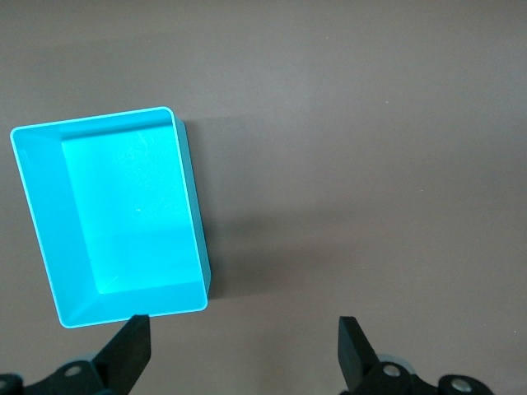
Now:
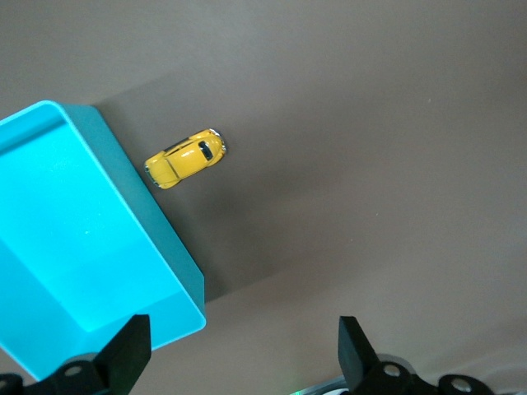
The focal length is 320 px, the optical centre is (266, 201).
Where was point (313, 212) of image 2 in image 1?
[313, 249]
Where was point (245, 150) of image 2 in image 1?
[277, 185]
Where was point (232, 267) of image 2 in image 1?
[236, 275]
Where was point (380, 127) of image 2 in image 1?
[381, 198]
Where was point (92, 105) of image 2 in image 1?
[182, 120]
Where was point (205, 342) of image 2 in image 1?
[191, 337]
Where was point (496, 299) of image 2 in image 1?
hidden
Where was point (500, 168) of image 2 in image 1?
[469, 259]
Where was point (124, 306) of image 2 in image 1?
[142, 280]
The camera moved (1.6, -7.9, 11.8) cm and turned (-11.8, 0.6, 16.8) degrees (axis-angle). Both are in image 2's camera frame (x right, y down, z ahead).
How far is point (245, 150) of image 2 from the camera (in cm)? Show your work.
Match in image 1: (277, 185)
Lens distortion: small
Without the rotation = (277, 185) rotated by (11.8, -0.6, -16.8) degrees = (259, 116)
Shift in y = 116 − 150 = -34 px
Pixels from centre = 116 − 201 = -85 px
Depth = (focal length × move down − pixels from centre × move ahead) / shift = (320 × (-7.9) − (-85) × 11.8) / (-34) = (-2528 − (-1003)) / (-34) = -1525 / (-34) = 44.9 cm
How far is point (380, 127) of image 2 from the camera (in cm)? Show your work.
Match in image 1: (381, 198)
Lens distortion: small
Without the rotation = (381, 198) rotated by (11.8, -0.6, -16.8) degrees = (365, 98)
Shift in y = 98 − 127 = -29 px
Pixels from centre = 98 − 201 = -103 px
Depth = (focal length × move down − pixels from centre × move ahead) / shift = (320 × (-7.9) − (-103) × 11.8) / (-29) = (-2528 − (-1215.4)) / (-29) = -1312.6 / (-29) = 45.3 cm
